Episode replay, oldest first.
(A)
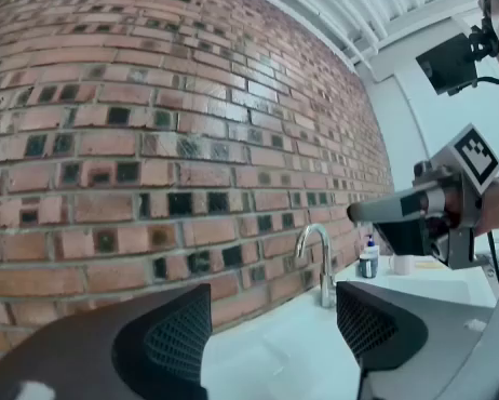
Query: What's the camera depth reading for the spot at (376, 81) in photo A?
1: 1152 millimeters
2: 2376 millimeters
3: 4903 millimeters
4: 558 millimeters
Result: 1
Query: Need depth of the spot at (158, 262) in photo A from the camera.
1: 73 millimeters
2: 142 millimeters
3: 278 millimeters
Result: 3
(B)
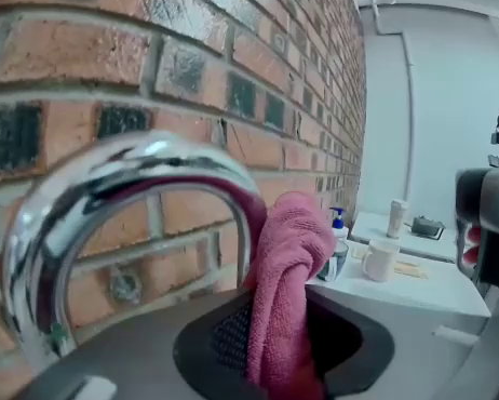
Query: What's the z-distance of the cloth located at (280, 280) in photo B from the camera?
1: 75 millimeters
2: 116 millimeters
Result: 1
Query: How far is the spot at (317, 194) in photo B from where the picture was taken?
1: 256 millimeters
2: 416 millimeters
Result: 2
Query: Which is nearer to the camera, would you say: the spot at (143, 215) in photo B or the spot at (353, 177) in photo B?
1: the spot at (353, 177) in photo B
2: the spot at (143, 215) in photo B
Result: 2
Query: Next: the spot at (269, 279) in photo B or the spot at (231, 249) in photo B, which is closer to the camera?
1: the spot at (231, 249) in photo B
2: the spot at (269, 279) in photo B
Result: 2
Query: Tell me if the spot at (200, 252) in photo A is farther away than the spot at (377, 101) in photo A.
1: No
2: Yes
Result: 1
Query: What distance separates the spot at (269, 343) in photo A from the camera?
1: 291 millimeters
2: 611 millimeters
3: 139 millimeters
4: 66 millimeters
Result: 1
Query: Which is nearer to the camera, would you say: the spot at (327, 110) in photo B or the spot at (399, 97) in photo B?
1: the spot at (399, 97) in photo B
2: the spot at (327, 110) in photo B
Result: 2
